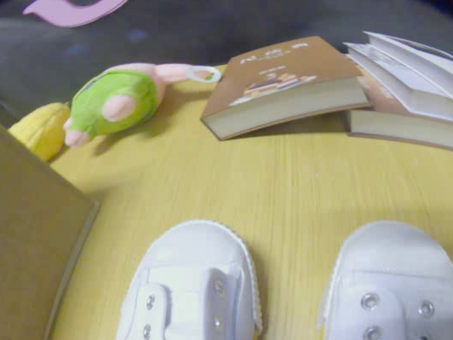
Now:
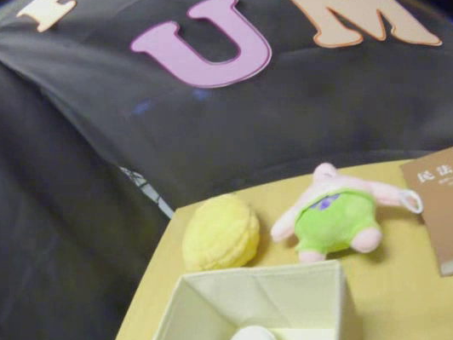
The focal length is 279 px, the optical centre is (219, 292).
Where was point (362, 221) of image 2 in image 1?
[114, 92]
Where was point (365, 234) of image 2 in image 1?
[111, 101]
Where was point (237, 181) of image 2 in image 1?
hidden
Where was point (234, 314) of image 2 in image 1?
out of view
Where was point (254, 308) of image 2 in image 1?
out of view
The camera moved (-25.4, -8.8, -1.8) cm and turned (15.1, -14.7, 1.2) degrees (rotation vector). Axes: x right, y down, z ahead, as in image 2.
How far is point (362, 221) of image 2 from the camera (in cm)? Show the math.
In image 1: (114, 92)
Lens distortion: too large to triangulate
Estimated depth ≈ 33.9 cm
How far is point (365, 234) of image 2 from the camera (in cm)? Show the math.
In image 1: (111, 101)
Lens distortion: too large to triangulate
Estimated depth ≈ 33.6 cm
